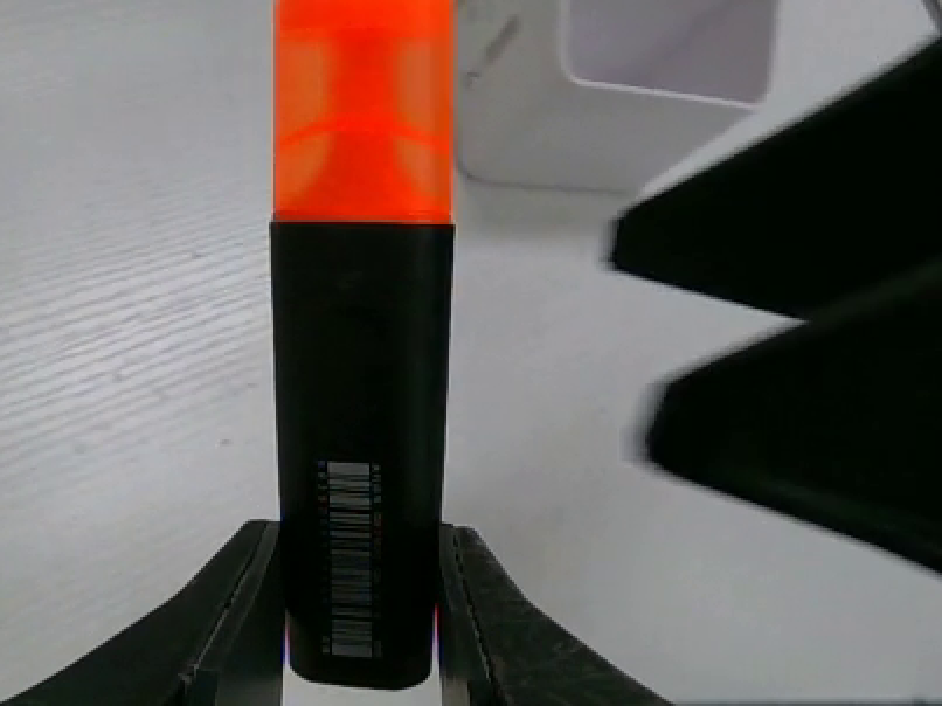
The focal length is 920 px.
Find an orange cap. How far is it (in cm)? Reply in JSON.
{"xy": [363, 54], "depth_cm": 12.5}
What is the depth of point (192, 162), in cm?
31.0
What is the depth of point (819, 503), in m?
0.11
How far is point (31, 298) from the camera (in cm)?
27.8
